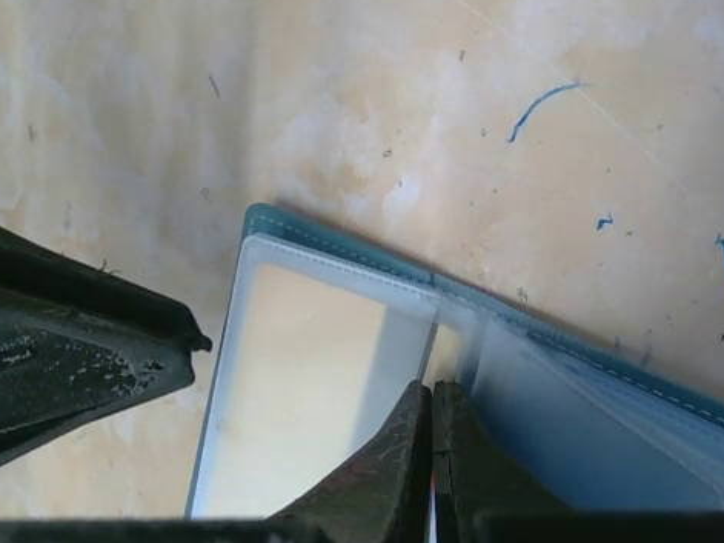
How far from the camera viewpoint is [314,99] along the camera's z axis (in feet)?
0.58

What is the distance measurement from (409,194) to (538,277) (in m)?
0.04

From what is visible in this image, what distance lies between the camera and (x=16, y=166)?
0.28 m

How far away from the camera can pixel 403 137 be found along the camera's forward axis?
6.24 inches

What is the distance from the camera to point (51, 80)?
259 mm

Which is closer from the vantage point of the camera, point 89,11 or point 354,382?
point 354,382

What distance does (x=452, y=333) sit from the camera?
0.15 metres

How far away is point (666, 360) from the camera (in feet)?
0.39

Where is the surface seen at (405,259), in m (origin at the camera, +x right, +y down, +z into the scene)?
(0.011, -0.003, 0.160)

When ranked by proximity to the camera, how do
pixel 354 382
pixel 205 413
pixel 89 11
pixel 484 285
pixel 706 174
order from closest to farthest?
pixel 706 174 → pixel 484 285 → pixel 354 382 → pixel 205 413 → pixel 89 11

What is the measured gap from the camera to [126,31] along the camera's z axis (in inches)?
8.94

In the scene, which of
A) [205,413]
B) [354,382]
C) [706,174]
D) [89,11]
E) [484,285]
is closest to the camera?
[706,174]

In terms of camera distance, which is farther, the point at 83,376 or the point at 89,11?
the point at 89,11

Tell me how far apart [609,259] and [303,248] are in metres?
0.08

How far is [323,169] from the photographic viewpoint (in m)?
0.18

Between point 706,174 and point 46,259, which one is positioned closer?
point 706,174

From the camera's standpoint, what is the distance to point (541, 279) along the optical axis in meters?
0.14

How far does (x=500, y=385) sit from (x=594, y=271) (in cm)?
3.2

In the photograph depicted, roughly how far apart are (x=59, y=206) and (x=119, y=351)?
0.12 metres

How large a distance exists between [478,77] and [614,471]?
0.09 meters

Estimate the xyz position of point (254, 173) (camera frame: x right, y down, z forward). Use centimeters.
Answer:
(-2.9, -2.7, 19.2)

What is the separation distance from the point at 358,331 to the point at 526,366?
4.5 centimetres

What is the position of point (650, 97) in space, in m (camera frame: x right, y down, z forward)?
(0.054, -0.033, 0.120)
